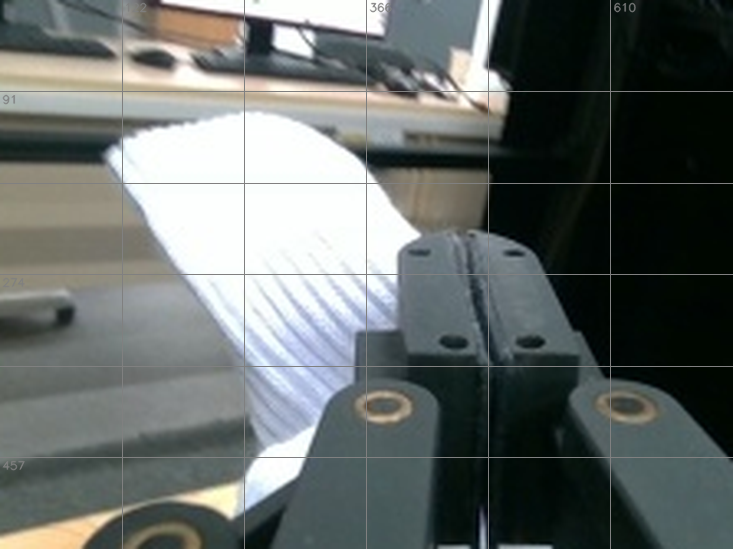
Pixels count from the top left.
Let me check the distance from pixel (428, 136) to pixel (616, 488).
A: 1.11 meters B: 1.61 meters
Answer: B
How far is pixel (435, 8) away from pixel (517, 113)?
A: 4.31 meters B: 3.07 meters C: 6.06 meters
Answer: B
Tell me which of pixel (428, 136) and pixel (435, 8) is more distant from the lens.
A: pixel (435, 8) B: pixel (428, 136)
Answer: A
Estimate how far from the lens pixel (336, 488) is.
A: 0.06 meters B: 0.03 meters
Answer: A
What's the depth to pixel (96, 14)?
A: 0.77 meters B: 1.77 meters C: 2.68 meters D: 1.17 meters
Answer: B
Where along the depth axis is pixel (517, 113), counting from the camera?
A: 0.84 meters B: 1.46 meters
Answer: B
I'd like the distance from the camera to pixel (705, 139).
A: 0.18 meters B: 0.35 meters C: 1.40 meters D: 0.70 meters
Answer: C
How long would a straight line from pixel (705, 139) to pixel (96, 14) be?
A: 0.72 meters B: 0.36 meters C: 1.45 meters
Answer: C
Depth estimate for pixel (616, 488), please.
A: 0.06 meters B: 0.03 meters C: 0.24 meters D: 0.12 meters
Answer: A
